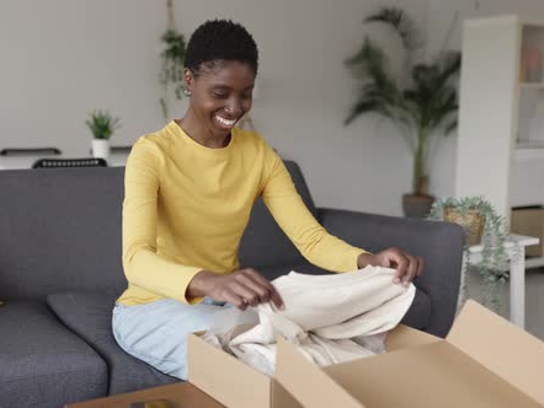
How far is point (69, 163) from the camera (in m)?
3.496
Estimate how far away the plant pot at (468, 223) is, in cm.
320.7
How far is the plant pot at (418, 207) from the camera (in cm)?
665.2
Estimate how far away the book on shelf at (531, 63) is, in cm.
473.0
